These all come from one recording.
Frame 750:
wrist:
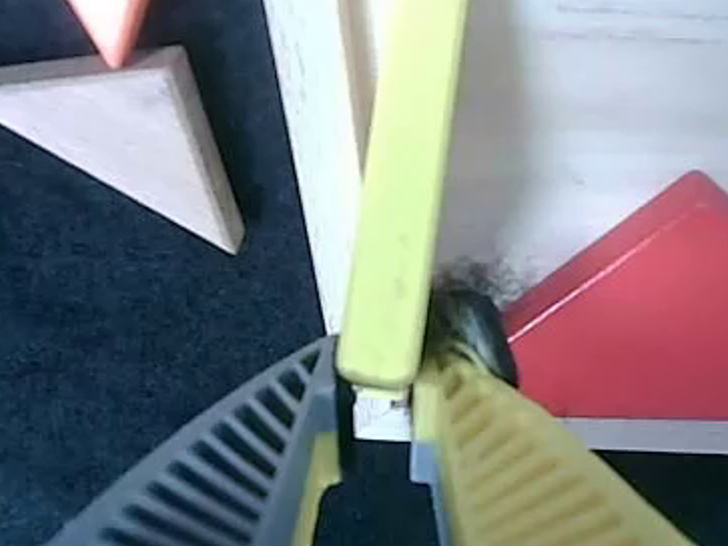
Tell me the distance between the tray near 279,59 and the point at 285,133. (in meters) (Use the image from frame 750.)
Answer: 0.014
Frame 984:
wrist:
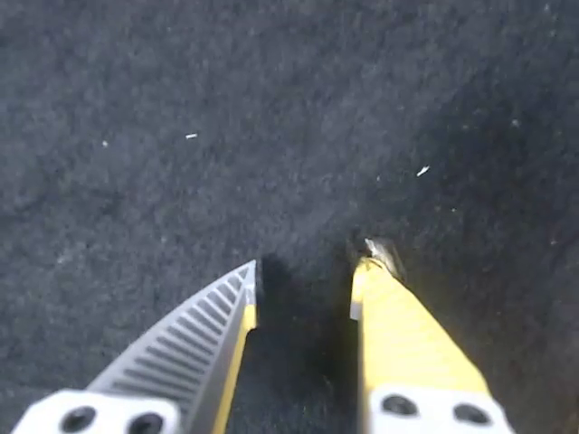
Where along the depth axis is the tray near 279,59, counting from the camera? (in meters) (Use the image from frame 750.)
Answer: 0.130
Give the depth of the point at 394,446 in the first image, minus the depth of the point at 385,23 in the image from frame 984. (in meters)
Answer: 0.068
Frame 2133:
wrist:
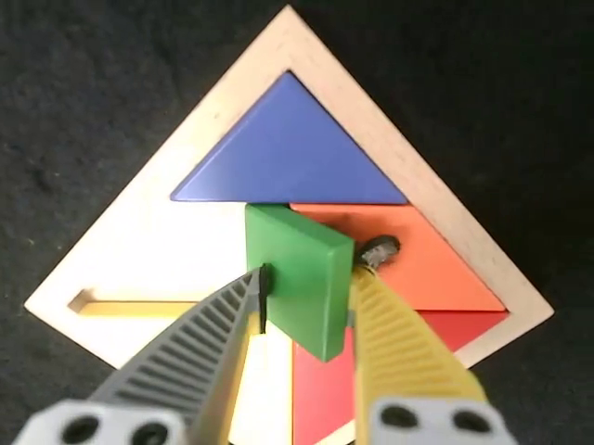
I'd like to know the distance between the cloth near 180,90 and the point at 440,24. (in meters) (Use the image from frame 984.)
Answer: 0.074
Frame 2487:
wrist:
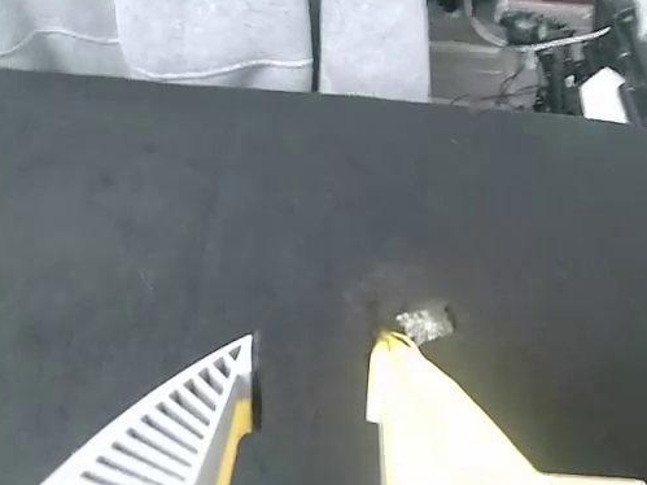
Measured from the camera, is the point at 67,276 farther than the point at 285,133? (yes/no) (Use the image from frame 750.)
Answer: Yes.
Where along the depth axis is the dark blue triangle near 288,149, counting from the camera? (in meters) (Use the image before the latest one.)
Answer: 0.113
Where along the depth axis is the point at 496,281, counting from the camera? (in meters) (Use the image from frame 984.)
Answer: 0.131
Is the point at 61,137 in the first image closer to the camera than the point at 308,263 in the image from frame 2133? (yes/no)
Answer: No.
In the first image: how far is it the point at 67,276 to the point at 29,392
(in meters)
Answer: 0.037
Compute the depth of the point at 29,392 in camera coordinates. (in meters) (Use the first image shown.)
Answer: 0.190
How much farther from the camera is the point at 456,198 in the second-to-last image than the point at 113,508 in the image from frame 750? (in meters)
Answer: 0.023
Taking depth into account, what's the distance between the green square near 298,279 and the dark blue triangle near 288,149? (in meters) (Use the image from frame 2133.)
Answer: 0.035
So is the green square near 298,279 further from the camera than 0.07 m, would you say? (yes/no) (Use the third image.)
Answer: Yes.
